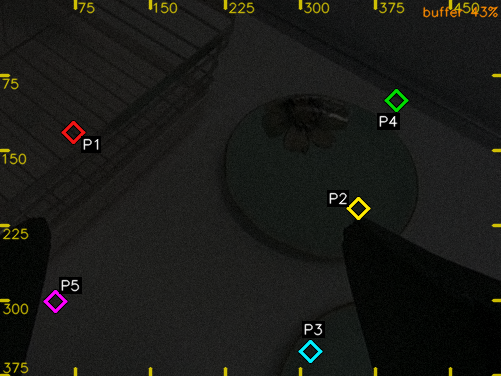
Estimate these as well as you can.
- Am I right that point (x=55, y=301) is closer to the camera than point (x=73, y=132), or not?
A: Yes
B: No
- A
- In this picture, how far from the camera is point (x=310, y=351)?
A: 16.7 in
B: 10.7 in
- A
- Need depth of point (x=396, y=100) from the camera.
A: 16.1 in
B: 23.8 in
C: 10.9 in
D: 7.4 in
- B
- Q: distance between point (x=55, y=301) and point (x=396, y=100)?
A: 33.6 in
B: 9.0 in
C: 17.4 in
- C
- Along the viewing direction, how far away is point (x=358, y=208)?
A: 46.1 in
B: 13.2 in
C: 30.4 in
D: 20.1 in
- D
